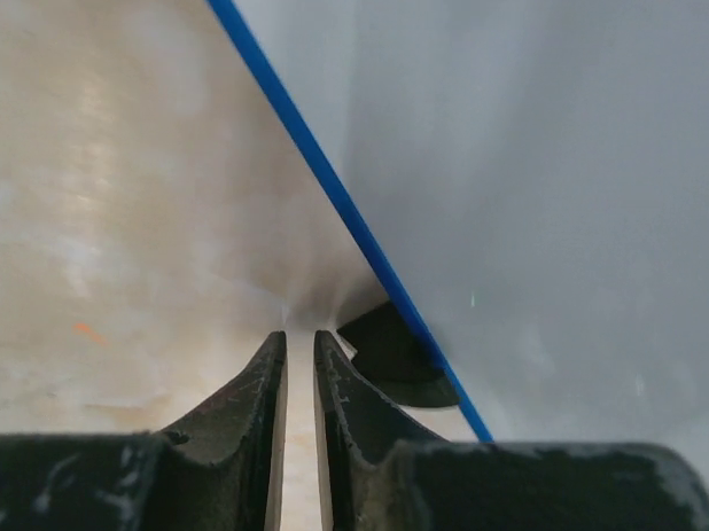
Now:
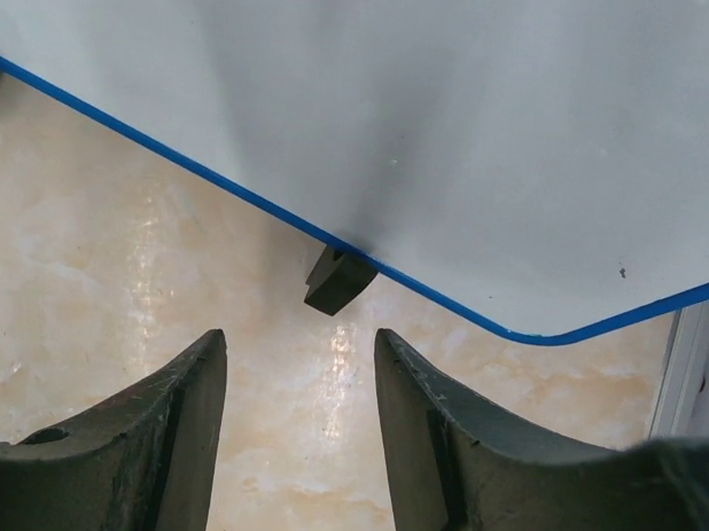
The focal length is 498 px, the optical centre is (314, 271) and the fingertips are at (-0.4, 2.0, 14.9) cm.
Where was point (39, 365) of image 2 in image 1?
[187, 393]
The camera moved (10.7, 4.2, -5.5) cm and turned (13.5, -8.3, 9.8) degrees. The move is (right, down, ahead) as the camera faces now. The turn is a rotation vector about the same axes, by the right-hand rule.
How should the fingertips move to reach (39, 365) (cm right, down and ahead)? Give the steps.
Match in image 1: (187, 393)
Lens distortion: small
Without the rotation = (187, 393) rotated by (-13.5, 8.3, -9.8) degrees = (288, 538)
Shift in x = 288 - 39 = 249 px
Pixels from centre = 288 - 314 = -26 px
Depth = (focal length × move right - pixels from centre × move ahead) / shift = (498 × 10.7 - (-26) × (-5.5)) / 249 = (5328.6 - 143) / 249 = 5185.6 / 249 = 20.8 cm
Right of the camera = (x - centre x) × depth / focal length = (39 - 314) × 20.8 / 498 = -11.5 cm
Down from the camera = (y - centre y) × depth / focal length = (365 - 271) × 20.8 / 498 = 3.9 cm
Offset = (right, down, depth) - fingertips = (-11.5, 3.9, 20.8) - (-0.4, 2.0, 14.9) = (-11.1, 1.9, 5.9) cm
Between the fingers? no
